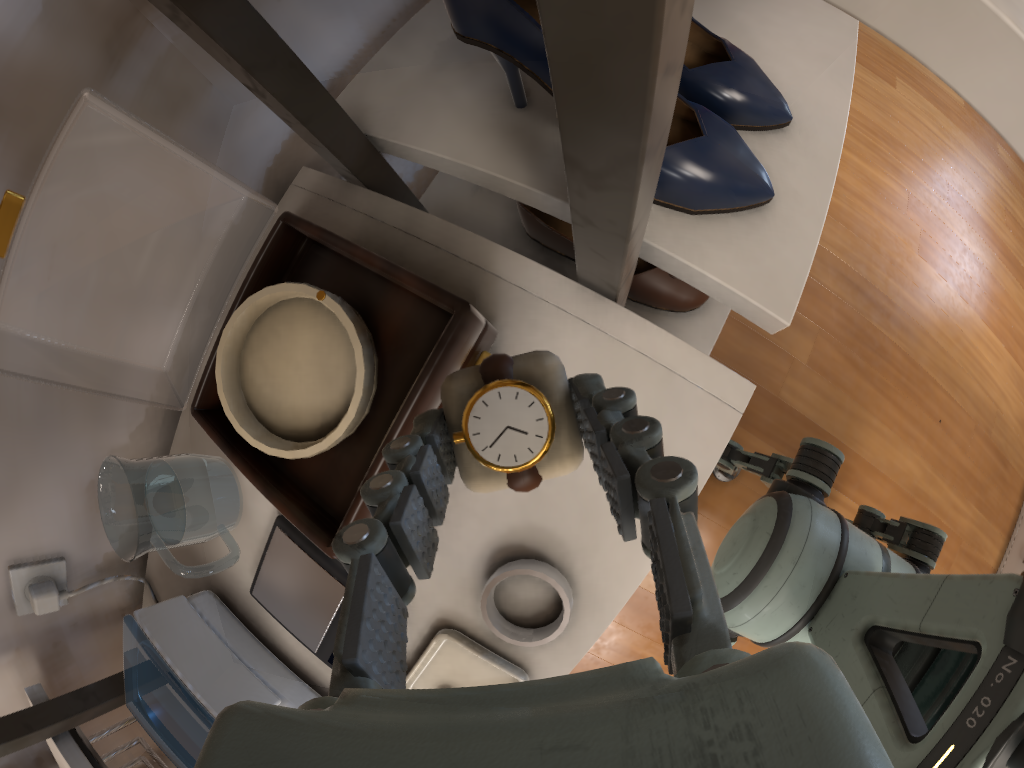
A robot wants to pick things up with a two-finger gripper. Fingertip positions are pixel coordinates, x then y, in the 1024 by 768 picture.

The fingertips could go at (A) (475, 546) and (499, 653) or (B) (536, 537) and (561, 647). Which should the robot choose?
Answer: B

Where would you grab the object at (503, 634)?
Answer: [[472, 578], [585, 615]]

